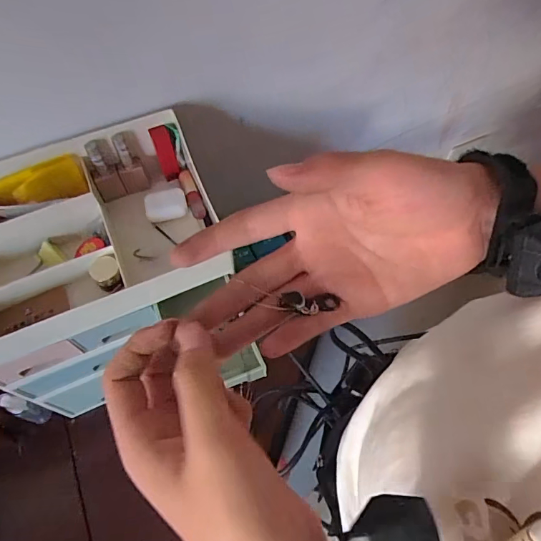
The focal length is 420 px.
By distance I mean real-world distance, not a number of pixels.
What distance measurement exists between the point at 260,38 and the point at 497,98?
1.773 ft

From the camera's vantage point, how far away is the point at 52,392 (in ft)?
1.859

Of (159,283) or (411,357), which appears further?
(159,283)

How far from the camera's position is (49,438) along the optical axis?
66.7cm

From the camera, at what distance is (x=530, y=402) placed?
0.662 ft

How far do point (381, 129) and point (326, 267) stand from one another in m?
0.590

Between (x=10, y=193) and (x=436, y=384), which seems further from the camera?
(x=10, y=193)

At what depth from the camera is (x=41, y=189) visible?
1.648ft

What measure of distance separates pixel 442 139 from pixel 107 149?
2.135ft

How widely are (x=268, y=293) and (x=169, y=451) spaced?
88 mm

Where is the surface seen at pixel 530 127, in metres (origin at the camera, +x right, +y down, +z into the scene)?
(0.603, -0.331, 0.968)

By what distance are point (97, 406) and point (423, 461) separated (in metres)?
0.562

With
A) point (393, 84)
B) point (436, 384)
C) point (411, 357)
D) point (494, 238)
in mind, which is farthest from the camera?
point (393, 84)

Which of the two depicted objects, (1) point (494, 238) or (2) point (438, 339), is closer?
(1) point (494, 238)

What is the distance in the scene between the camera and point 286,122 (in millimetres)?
624

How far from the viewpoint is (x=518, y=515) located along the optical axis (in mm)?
210

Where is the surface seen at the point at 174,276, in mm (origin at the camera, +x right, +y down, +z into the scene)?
(-107, 7, 464)

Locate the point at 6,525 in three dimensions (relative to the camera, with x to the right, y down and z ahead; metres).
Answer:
(-0.375, 0.363, 0.594)

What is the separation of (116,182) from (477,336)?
44.9 centimetres

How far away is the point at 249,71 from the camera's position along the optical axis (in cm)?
55.9

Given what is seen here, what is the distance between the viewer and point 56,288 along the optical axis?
48.9 centimetres

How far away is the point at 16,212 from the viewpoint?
0.480 m

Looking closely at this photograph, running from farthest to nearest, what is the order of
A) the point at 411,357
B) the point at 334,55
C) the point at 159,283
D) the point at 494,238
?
the point at 334,55
the point at 159,283
the point at 411,357
the point at 494,238
